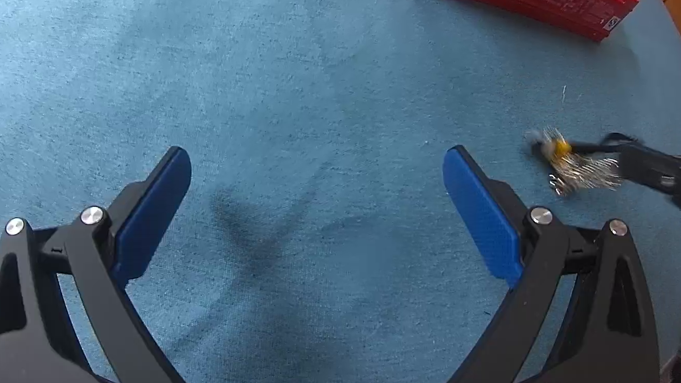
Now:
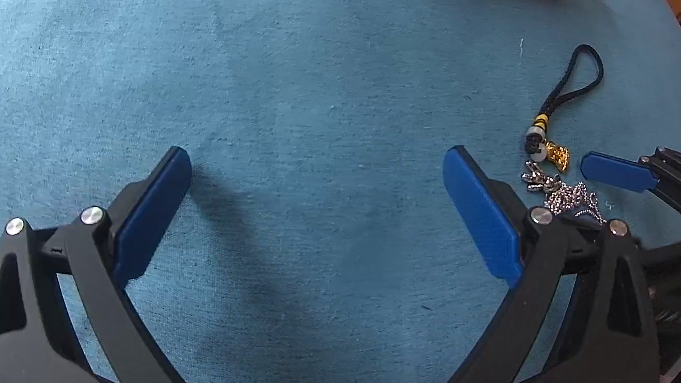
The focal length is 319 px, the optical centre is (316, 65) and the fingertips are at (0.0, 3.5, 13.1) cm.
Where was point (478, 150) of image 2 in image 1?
[531, 182]
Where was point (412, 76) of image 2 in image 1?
[484, 117]
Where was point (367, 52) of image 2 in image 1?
[450, 94]
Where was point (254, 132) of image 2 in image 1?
[362, 162]
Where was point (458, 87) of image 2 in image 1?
[517, 127]
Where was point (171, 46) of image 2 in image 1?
[279, 75]
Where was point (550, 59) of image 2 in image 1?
[585, 104]
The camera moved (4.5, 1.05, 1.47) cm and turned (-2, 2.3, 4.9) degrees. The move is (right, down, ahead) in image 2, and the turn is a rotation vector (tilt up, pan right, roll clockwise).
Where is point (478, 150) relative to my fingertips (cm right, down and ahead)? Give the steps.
Match in image 1: (531, 182)
Lens distortion: too large to triangulate
Estimated depth ≈ 14.0 cm
Right of the camera ≈ 8.1 cm
Down from the camera ≈ 4.2 cm
From the fingertips = (right, down, depth) − fingertips = (8.1, 4.2, 14.0) − (0.0, 3.5, 13.1) = (8.1, 0.7, 0.9) cm
Is that point where the fingertips would close? no
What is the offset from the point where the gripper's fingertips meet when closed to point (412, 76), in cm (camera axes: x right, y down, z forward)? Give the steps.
Match in image 1: (484, 117)
Lens distortion: too large to triangulate
Estimated depth ≈ 15.6 cm
Right of the camera = (x − centre x) × depth / focal length = (412 − 316) × 15.6 / 319 = 4.7 cm
Down from the camera = (y − centre y) × depth / focal length = (76 − 65) × 15.6 / 319 = 0.5 cm
From the fingertips = (right, down, depth) − fingertips = (4.7, 0.5, 15.6) − (0.0, 3.5, 13.1) = (4.7, -3.0, 2.5) cm
Is that point where the fingertips would close? no
